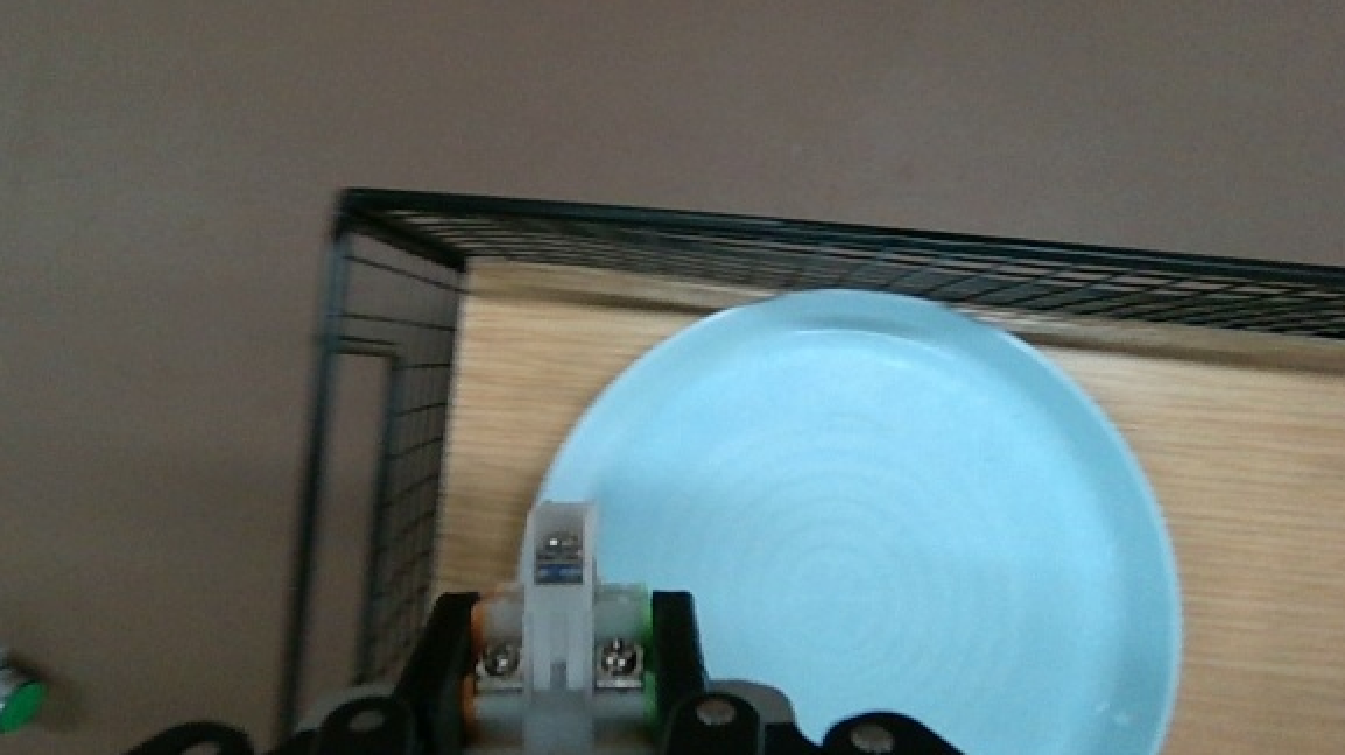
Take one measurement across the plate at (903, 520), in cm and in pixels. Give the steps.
Real size ≈ 18.6 cm
Edges: (610, 387), (1177, 670)
Size in pixels = sqrt((1177 - 610)^2 + (670 - 387)^2) = 634 px
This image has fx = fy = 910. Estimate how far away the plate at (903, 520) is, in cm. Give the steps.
Depth = focal length * real size / size in pixels = 910 * 18.6 / 634 = 26.7 cm
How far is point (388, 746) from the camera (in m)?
0.110
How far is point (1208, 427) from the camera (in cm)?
29.2
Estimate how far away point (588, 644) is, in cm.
13.8
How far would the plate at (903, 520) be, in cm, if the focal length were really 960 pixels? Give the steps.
Depth = focal length * real size / size in pixels = 960 * 18.6 / 634 = 28.2 cm
